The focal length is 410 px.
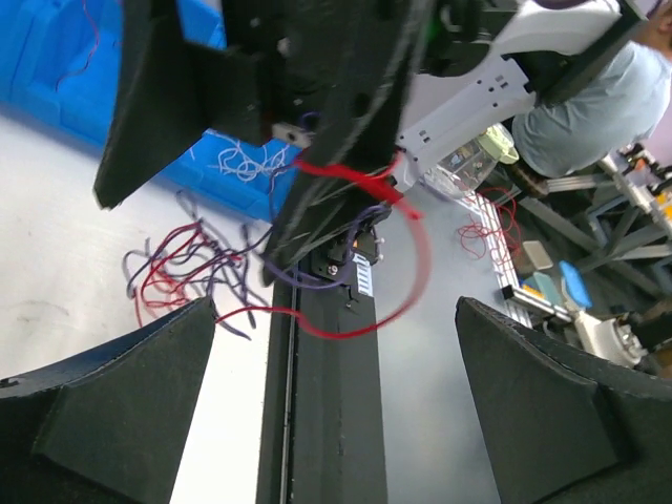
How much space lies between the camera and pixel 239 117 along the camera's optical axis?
226 millimetres

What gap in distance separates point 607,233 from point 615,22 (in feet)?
12.22

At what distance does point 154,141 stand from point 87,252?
0.26 meters

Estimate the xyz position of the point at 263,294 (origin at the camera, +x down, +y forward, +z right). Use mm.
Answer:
(45, 514, -94)

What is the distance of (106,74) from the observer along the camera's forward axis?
0.53 metres

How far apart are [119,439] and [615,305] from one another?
4.16 meters

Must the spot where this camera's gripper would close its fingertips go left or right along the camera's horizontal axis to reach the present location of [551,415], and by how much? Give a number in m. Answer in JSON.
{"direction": "right", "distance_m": 0.045}

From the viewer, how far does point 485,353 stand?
12.1 cm

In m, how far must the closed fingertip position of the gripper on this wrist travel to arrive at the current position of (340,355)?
0.40

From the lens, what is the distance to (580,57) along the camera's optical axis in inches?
16.31

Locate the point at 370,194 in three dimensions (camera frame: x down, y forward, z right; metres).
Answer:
(-0.032, 0.207, 0.016)

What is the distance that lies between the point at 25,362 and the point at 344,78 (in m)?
0.35

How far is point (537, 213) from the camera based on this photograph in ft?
10.95

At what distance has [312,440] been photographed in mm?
454

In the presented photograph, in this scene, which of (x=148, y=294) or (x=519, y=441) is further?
(x=148, y=294)

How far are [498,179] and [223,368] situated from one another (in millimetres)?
1970

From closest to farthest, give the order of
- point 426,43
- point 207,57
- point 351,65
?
point 351,65 → point 207,57 → point 426,43

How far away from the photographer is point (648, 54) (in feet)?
4.58

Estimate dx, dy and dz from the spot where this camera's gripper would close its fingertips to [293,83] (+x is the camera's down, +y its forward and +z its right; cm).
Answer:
(-10.8, 6.5, -2.2)

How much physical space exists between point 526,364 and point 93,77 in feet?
1.98

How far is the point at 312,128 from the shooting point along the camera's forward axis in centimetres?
22.7

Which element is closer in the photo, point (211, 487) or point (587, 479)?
point (587, 479)

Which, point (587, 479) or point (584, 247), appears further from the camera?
point (584, 247)

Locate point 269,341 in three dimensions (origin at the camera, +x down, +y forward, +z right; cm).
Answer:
(9.8, 48.7, -8.2)

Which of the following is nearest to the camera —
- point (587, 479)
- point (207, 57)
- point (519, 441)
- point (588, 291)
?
point (587, 479)

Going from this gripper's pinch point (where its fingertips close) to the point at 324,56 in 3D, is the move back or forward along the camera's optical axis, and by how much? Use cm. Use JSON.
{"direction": "forward", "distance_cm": 3.1}

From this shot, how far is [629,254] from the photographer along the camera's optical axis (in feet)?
11.19
